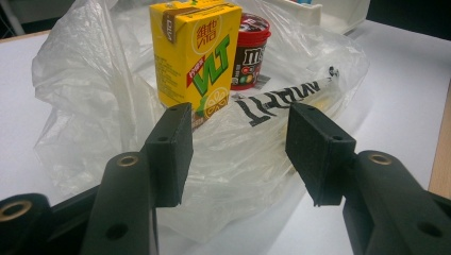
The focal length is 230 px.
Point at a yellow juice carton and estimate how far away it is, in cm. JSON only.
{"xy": [195, 24], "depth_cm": 16.1}
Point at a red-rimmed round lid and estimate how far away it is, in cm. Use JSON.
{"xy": [254, 27], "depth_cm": 24.8}
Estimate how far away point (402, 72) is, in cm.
37.9
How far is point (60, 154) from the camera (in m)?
0.164
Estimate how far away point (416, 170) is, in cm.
22.2
